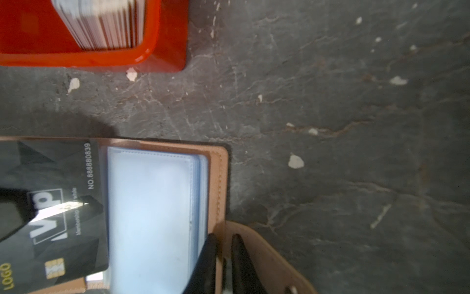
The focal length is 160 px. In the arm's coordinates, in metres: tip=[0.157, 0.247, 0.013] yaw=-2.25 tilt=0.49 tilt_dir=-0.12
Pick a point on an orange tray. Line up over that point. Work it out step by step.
Orange tray: at (36, 39)
Going straight down, the gripper lands at: (223, 240)
Gap right in the picture ~ -0.099 m
Gap up in the picture ~ 0.107 m
Picture right, in the arm's axes = (cos(yaw), sin(yaw)) = (cos(-2.25), sin(-2.25)) = (-0.628, -0.778)
Picture up, in the arm's axes = (-sin(yaw), cos(yaw)) = (0.778, -0.628)
Move = gap right * picture right + gap up * picture up = -0.099 * (-0.628, -0.778) + 0.107 * (0.778, -0.628) = (0.145, 0.010) m
Target = tip + move = (0.157, 0.247) + (0.145, 0.010) = (0.302, 0.257) m
Length of the move = sqrt(0.145**2 + 0.010**2) = 0.145 m
Lined up before the move (within 0.02 m)? 0.145 >= 0.02, so no
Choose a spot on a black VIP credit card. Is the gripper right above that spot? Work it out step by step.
Black VIP credit card: at (56, 250)
Going straight down, the gripper lands at: (223, 240)
Gap right in the picture ~ -0.094 m
Gap up in the picture ~ -0.006 m
Picture right, in the arm's axes = (cos(yaw), sin(yaw)) = (cos(-2.25), sin(-2.25)) = (-0.628, -0.778)
Picture up, in the arm's axes = (-sin(yaw), cos(yaw)) = (0.778, -0.628)
Move = gap right * picture right + gap up * picture up = -0.094 * (-0.628, -0.778) + (-0.006) * (0.778, -0.628) = (0.054, 0.077) m
Target = tip + move = (0.157, 0.247) + (0.054, 0.077) = (0.211, 0.324) m
Length of the move = sqrt(0.054**2 + 0.077**2) = 0.094 m
Lined up (within 0.02 m)? 0.094 >= 0.02, so no
